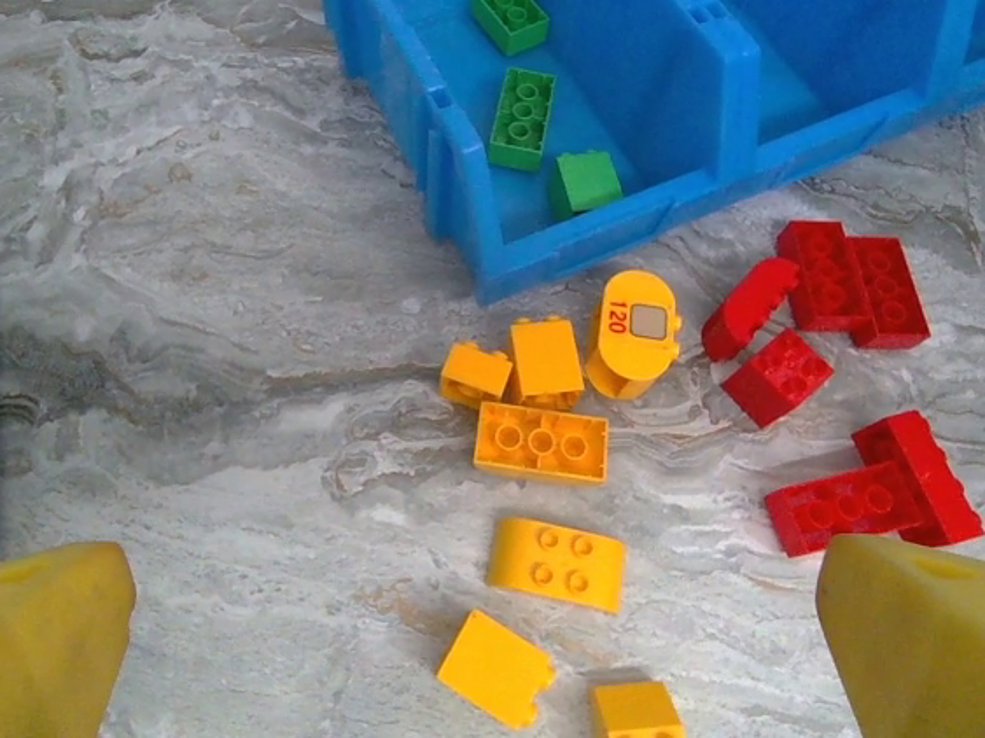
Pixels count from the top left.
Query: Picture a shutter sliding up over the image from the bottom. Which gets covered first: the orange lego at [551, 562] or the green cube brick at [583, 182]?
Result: the orange lego
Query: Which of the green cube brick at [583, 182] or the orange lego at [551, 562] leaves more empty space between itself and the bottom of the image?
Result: the green cube brick
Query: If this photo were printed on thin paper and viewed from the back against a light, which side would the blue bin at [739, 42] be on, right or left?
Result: left
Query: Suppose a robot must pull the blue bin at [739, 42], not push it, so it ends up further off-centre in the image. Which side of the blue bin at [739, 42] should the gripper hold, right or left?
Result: right
